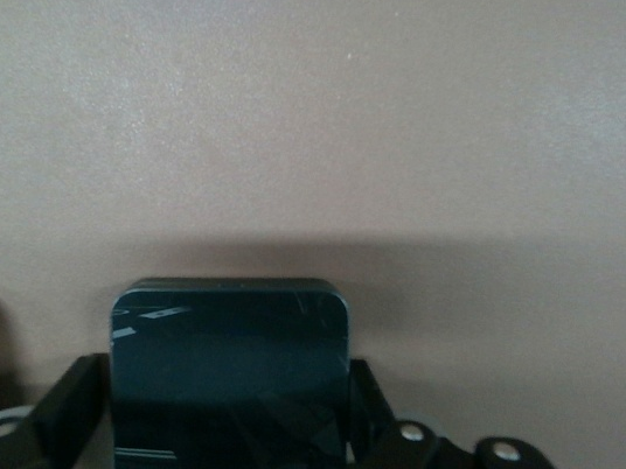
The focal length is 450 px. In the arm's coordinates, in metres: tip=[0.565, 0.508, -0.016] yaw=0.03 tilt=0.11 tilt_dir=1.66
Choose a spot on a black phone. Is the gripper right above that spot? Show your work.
Black phone: at (230, 337)
Spot straight below the gripper: (225, 373)
Gap right in the picture: about 0.004 m
Gap up in the picture: about 0.022 m
Picture right, in the arm's axes = (cos(yaw), sin(yaw)) = (cos(0.03), sin(0.03)) = (1.000, 0.030)
Picture up, in the arm's axes = (-sin(yaw), cos(yaw)) = (-0.030, 1.000)
Move = gap right * picture right + gap up * picture up = 0.004 * (1.000, 0.030) + 0.022 * (-0.030, 1.000) = (0.003, 0.022) m
Goal = tip + move = (0.565, 0.508) + (0.003, 0.022) = (0.568, 0.530) m
Length of the move = sqrt(0.003^2 + 0.022^2) = 0.022 m
Lined up (within 0.02 m)? 0.022 >= 0.02, so no
